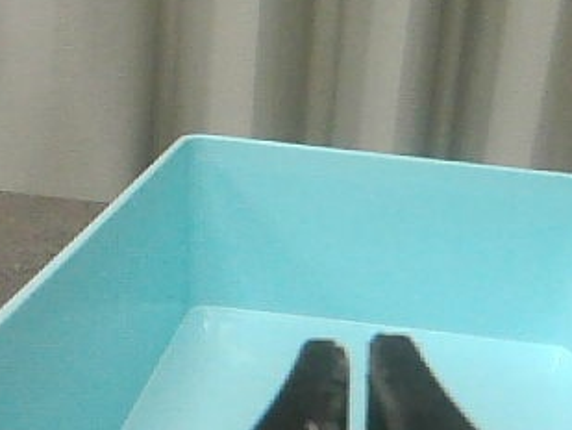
The spot at pixel (271, 113) is farther from the camera than the spot at pixel (561, 304) by 0.172 m.
The vector from the spot at pixel (193, 80) to the spot at pixel (561, 304) has a length of 0.330 m.
The nearer to the camera, of the spot at pixel (152, 115) and the spot at pixel (126, 204), is the spot at pixel (126, 204).
A straight line from the spot at pixel (152, 115) to the spot at pixel (348, 156) would be 0.256 m long.
The spot at pixel (271, 113) and the spot at pixel (485, 317) sit about 0.245 m from each other.
The distance between the lens and the spot at pixel (485, 317) is 0.511 m.
Checking the spot at pixel (348, 156) against the spot at pixel (193, 80), the one with less depth is the spot at pixel (348, 156).
